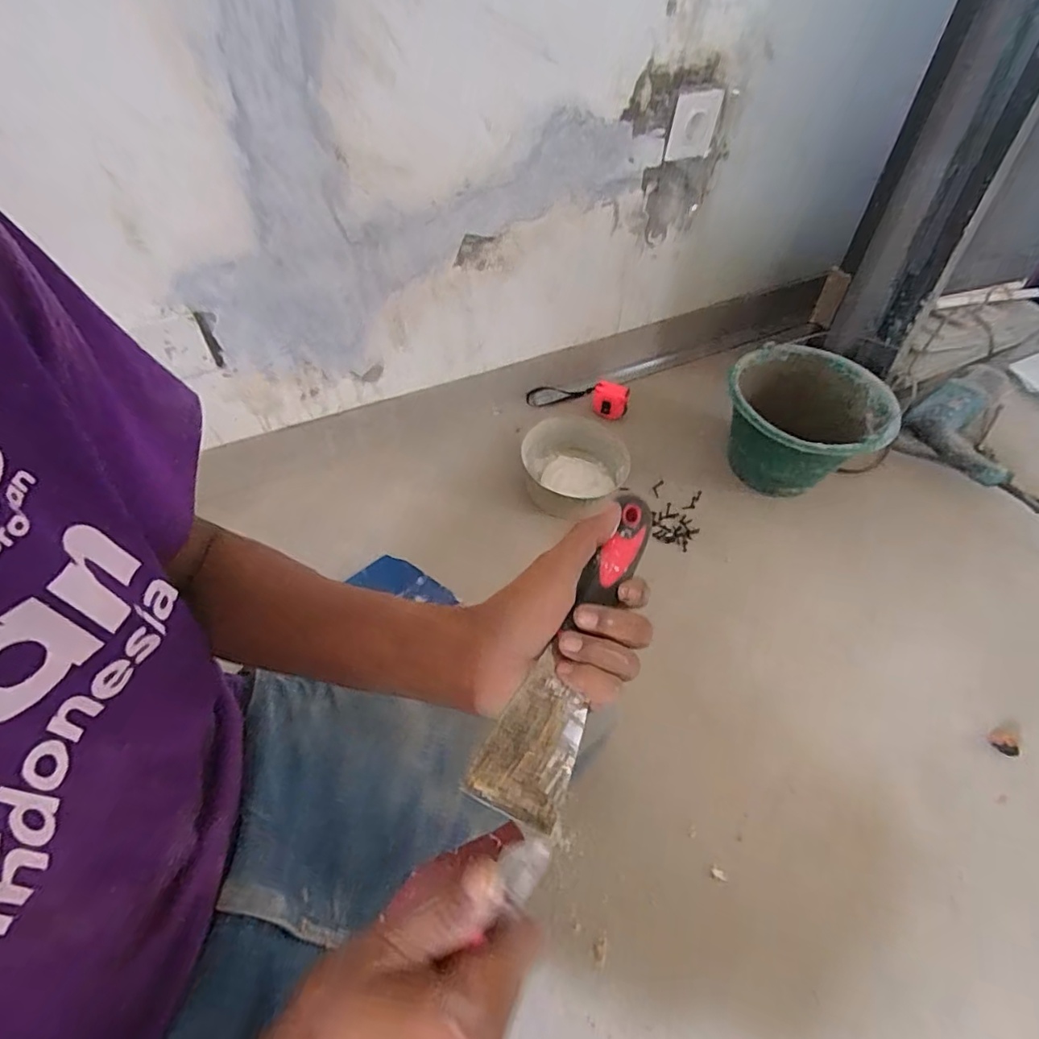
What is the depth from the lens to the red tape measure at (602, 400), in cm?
113.0
